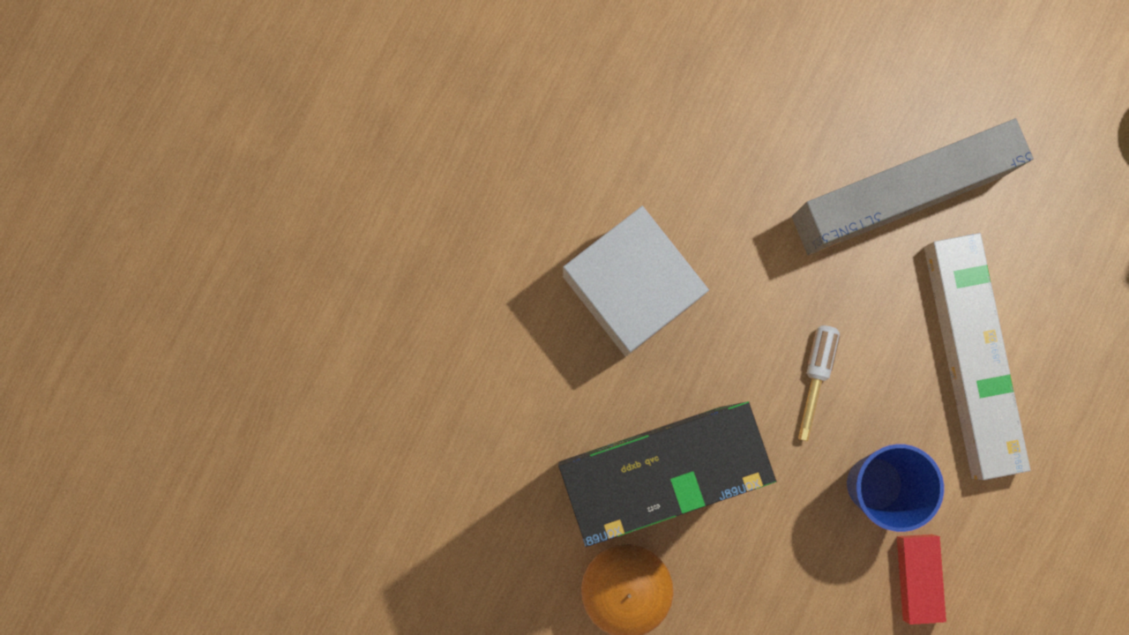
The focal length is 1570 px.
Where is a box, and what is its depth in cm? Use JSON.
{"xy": [634, 281], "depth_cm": 126.1}
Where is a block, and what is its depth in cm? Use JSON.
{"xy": [921, 578], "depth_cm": 129.8}
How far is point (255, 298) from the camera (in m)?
1.342
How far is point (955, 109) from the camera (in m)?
1.355
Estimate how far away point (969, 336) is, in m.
1.303
